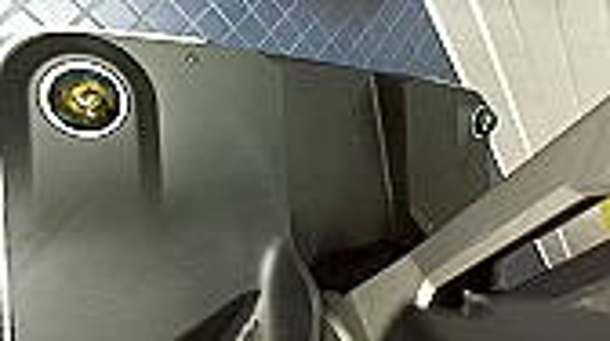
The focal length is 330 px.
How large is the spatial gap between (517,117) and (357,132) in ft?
2.754

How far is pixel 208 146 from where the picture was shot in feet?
0.987

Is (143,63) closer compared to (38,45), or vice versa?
(38,45)

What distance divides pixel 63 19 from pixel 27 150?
345 mm

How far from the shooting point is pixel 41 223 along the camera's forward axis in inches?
8.77

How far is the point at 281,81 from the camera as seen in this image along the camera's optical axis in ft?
1.155

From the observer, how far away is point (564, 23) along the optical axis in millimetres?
736

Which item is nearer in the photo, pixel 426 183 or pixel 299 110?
pixel 299 110

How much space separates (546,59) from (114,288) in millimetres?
1044

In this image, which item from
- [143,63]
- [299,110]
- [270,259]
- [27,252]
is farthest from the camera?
[299,110]

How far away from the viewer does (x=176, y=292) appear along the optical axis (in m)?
0.267

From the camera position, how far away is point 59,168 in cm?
22.9

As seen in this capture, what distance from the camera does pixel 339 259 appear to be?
0.404m

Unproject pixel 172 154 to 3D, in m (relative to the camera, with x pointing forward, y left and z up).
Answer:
(0.278, 0.110, 0.022)

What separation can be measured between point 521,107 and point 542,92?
8.3cm

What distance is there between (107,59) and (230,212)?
0.157 meters

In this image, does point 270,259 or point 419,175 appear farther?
point 419,175

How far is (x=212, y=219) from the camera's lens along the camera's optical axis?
0.290 m

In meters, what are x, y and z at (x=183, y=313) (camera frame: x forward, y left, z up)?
(0.270, 0.098, -0.111)

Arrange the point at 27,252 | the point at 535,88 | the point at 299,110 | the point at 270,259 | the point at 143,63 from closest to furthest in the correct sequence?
the point at 27,252, the point at 143,63, the point at 270,259, the point at 299,110, the point at 535,88

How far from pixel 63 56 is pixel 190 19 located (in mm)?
367

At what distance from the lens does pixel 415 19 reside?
0.868 meters

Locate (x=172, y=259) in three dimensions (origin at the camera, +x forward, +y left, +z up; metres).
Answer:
(0.267, 0.105, -0.065)
